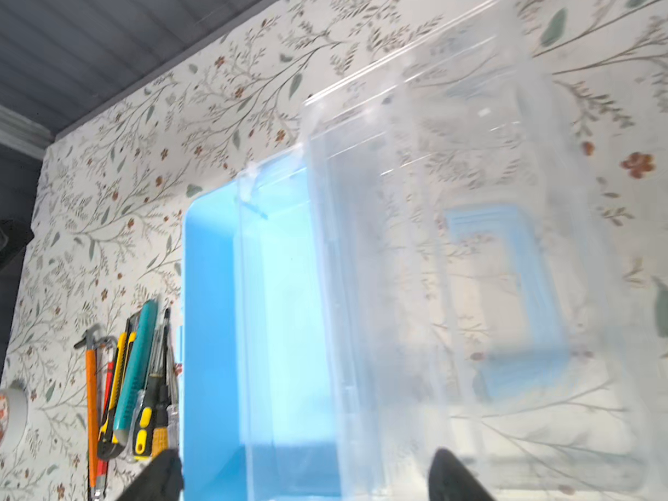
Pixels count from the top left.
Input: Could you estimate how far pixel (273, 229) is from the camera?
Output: approximately 39.3 cm
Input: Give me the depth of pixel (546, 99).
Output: approximately 30.3 cm
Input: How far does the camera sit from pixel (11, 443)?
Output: approximately 52.9 cm
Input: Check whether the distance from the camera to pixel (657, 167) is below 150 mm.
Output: no
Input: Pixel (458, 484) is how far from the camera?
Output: approximately 8.0 cm
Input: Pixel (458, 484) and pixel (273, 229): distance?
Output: approximately 33.4 cm
